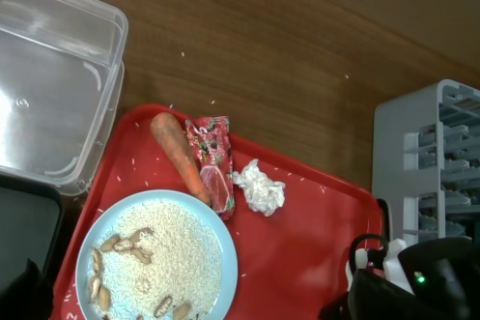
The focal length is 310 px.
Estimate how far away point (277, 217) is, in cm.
42.9
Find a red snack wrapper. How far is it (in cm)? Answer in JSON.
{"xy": [207, 129], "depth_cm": 40.0}
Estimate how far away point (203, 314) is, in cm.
37.2
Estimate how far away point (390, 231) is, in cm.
44.1
